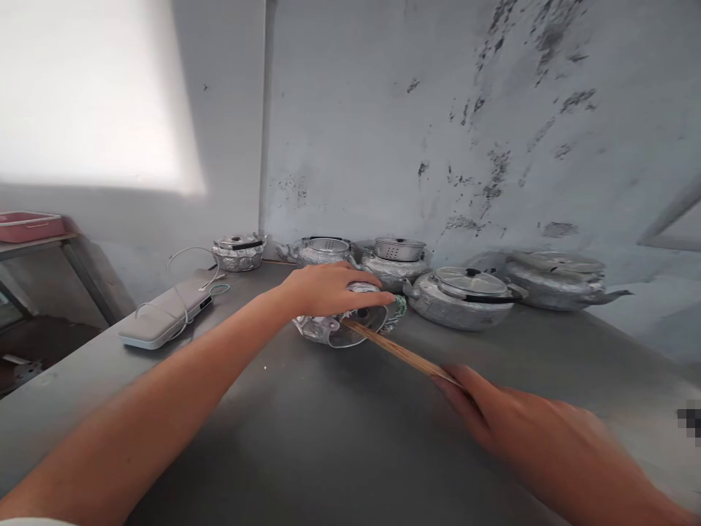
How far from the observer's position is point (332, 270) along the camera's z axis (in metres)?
0.294

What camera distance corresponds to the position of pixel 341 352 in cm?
36.2

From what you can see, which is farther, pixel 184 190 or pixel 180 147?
pixel 184 190

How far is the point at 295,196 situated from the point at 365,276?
15.82 inches

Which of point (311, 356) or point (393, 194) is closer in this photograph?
point (311, 356)

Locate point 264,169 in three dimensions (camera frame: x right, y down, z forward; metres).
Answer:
(-0.213, -0.316, 0.542)

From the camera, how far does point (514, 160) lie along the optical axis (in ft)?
1.867

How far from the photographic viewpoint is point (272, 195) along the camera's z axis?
1.943ft

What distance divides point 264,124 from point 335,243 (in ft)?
1.327

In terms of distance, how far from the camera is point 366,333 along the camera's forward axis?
32.9cm

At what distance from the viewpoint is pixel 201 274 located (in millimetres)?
514

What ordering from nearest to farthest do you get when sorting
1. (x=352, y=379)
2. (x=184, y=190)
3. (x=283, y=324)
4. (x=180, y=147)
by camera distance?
(x=283, y=324) < (x=352, y=379) < (x=180, y=147) < (x=184, y=190)

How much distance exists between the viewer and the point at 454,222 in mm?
642

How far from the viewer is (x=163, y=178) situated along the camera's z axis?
0.555 m

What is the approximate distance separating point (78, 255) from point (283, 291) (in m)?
1.257

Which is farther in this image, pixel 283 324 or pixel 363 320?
pixel 363 320

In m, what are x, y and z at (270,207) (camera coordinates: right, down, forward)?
(-0.221, -0.209, 0.615)

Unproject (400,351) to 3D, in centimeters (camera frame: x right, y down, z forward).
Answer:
(5.7, 14.2, 30.3)

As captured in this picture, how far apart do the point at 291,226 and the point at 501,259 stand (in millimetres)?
541

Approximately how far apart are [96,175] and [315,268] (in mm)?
910

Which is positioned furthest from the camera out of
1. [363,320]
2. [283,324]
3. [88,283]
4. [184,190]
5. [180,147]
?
[88,283]

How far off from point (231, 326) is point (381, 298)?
0.555 ft

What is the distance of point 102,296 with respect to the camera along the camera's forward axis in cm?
89.9
